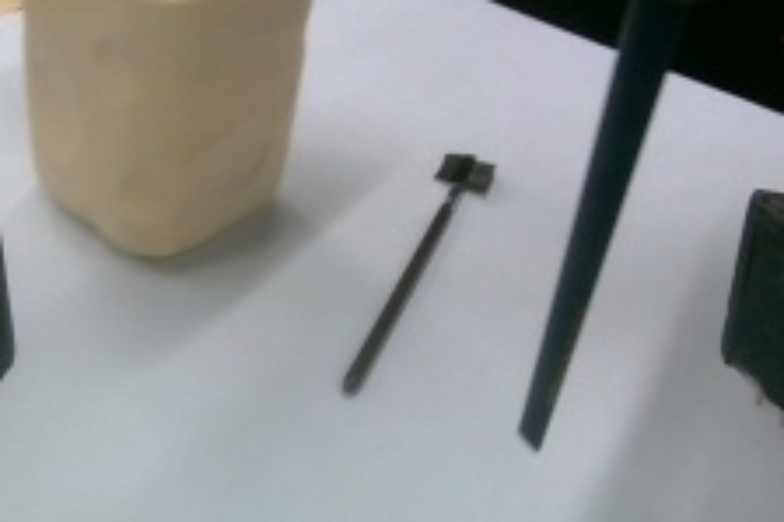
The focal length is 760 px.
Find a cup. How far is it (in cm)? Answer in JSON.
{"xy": [201, 148], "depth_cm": 26.1}
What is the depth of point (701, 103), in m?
0.467
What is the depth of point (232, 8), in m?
0.237
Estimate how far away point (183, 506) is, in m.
0.211
